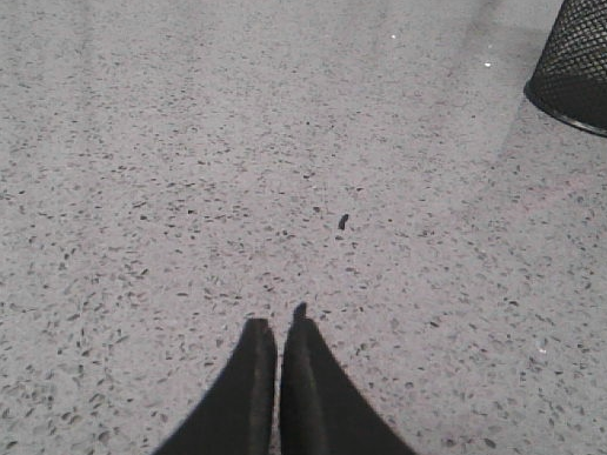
The camera's distance to pixel (146, 374) comes out to 15.9 cm.
Looking through the camera, pixel (219, 75) is about 31.2 cm away.
From where the picture was taken, pixel (134, 92) is about 28.3 cm away.
